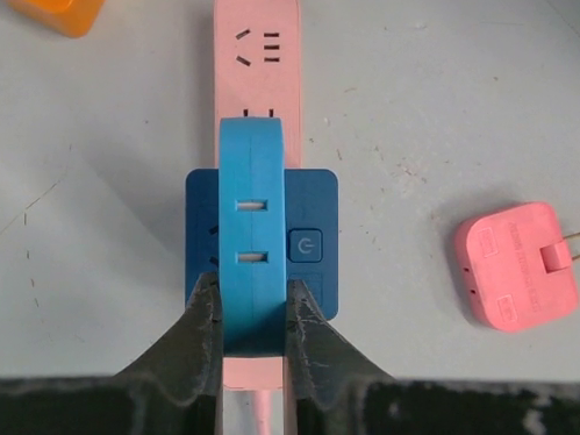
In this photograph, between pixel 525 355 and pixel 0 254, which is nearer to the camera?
pixel 0 254

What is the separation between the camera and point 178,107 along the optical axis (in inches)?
10.84

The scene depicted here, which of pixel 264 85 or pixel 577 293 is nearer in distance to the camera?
pixel 264 85

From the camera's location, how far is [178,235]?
0.27 metres

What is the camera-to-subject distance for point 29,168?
26.7 centimetres

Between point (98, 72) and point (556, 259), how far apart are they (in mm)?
271

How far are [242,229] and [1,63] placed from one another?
0.22 metres

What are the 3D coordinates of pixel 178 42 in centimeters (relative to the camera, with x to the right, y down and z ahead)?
(-6.2, -9.7, 27.6)

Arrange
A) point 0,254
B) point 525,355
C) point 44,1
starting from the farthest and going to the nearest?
point 525,355
point 0,254
point 44,1

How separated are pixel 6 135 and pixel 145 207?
0.09 m

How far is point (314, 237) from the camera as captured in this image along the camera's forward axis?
0.628 feet

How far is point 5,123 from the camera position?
10.49 inches

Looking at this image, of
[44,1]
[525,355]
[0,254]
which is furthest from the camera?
[525,355]

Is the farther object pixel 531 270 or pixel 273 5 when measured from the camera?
pixel 531 270

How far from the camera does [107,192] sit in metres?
0.27

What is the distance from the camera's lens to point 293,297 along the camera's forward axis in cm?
12.5

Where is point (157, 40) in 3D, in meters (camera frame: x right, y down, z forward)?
(-0.074, -0.098, 0.275)

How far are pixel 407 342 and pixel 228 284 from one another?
7.52 inches

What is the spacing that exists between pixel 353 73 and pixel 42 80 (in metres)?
0.17

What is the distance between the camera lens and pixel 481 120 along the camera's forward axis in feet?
0.95

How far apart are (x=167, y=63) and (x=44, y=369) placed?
18.1 centimetres

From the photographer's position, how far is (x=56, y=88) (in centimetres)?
26.9

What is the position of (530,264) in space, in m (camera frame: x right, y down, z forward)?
(0.130, 0.026, 0.275)
